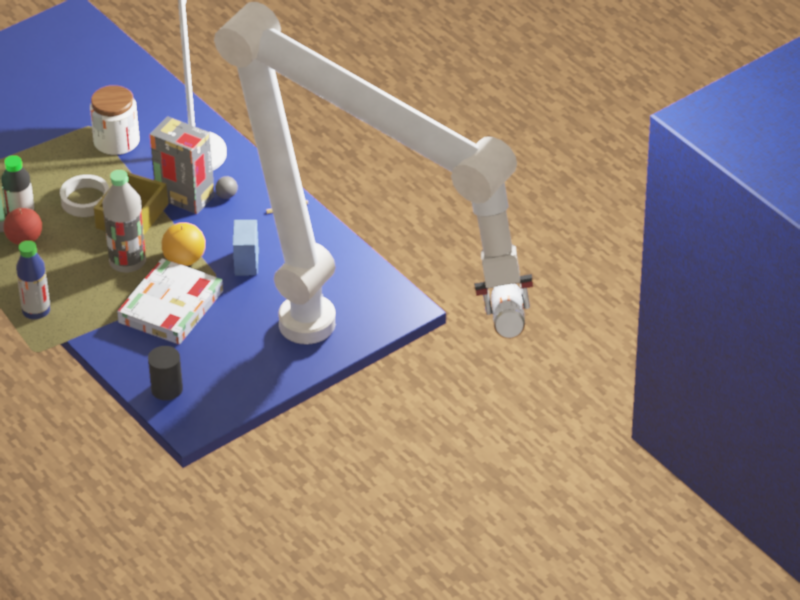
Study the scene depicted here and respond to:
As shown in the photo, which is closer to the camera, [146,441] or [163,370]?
[163,370]

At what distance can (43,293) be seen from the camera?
5221 mm

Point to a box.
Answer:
(183, 163)

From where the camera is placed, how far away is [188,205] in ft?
17.88

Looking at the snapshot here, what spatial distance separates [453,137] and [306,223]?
15.49 inches

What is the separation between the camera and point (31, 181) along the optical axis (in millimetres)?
5529

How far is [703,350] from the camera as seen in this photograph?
228.18 inches

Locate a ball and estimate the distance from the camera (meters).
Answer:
(226, 187), 5.455 meters

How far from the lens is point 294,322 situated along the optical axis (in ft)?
17.02

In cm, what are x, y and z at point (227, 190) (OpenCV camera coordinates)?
(-32.5, -20.6, 545.6)

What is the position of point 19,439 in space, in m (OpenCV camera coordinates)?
(-0.816, 0.299, 6.218)

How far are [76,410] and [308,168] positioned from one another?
929 millimetres

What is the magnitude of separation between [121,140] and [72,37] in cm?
39.2

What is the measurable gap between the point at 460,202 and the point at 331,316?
1599 millimetres

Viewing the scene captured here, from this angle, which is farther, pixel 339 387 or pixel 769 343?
pixel 339 387

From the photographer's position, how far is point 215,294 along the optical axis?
5.27 m

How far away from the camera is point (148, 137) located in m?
5.62

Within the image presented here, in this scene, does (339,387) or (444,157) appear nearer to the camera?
(444,157)

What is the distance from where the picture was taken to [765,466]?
579.8cm
